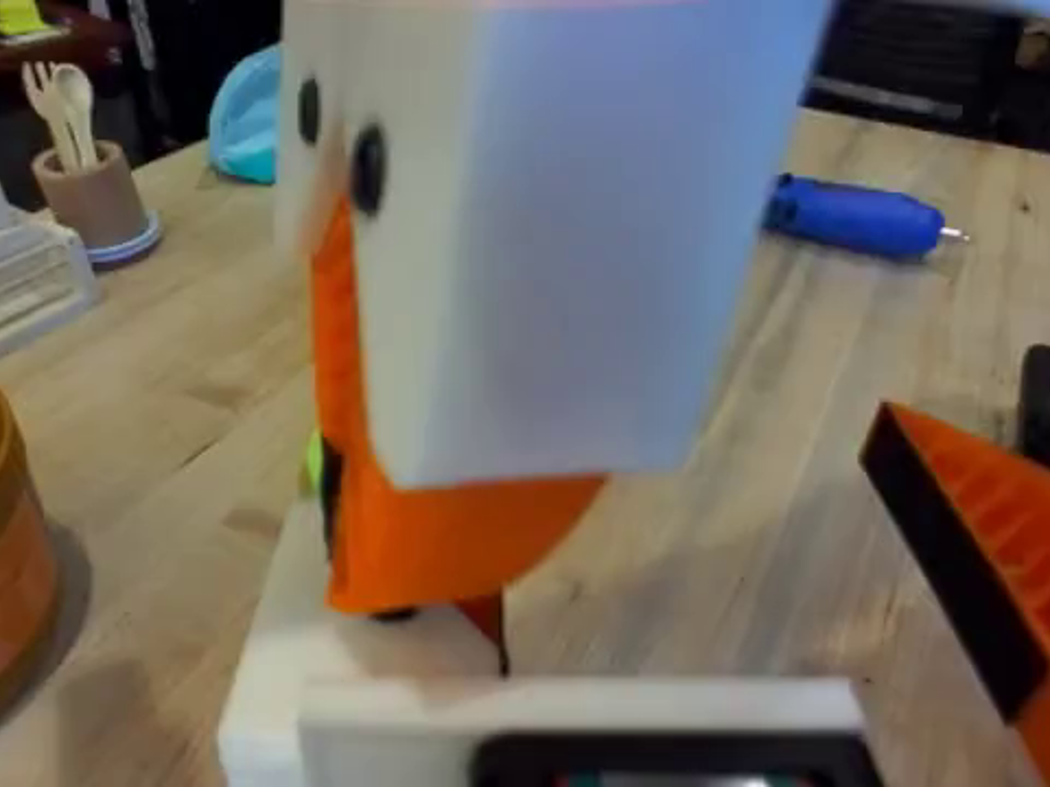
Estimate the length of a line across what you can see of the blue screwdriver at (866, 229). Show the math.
Physical size ≈ 4.6 cm
Edge pixels: (863, 253), (873, 190)
Apparent size = sqrt((873 - 863)^2 + (253 - 190)^2) = 64 px
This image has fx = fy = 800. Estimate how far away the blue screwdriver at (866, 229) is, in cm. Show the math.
Distance = focal length * physical size / apparent size = 800 * 4.6 / 64 = 57.5 cm
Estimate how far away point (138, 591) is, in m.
0.351
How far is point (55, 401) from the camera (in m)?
0.451
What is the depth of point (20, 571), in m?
0.288
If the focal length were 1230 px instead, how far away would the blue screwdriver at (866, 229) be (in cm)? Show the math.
Distance = focal length * physical size / apparent size = 1230 * 4.6 / 64 = 88.4 cm
